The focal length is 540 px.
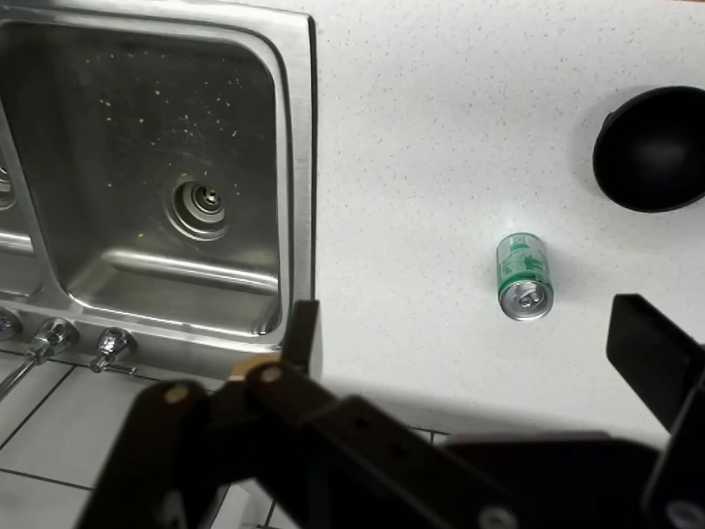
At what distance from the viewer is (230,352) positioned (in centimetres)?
83.2

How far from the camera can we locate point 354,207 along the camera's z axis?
0.655 metres

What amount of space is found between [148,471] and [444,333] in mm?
668

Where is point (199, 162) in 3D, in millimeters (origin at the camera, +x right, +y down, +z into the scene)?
(-232, -156, 819)

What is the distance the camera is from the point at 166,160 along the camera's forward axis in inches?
32.65

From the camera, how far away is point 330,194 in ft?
2.143

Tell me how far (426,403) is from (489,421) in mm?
98

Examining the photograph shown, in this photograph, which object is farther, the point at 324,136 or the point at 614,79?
the point at 324,136

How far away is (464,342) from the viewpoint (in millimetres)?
734

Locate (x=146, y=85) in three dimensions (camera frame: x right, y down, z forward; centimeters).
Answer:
(-29.1, -25.3, 76.3)

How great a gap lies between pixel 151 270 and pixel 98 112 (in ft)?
0.875

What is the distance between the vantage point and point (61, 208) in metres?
0.821

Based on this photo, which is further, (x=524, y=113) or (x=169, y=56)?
(x=169, y=56)

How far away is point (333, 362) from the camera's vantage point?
0.804 m

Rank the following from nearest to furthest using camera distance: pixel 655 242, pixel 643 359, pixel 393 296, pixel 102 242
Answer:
1. pixel 643 359
2. pixel 655 242
3. pixel 393 296
4. pixel 102 242

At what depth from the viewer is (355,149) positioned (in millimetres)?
615

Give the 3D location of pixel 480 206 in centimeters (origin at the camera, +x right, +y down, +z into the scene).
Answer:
(15.0, -6.7, 62.2)

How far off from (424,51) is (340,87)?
0.098 meters

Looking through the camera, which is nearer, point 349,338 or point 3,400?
point 349,338

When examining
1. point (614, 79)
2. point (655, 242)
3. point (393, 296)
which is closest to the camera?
point (614, 79)

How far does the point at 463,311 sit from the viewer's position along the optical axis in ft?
2.321

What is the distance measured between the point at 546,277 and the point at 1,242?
2.932ft

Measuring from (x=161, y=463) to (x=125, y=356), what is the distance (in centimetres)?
86.1
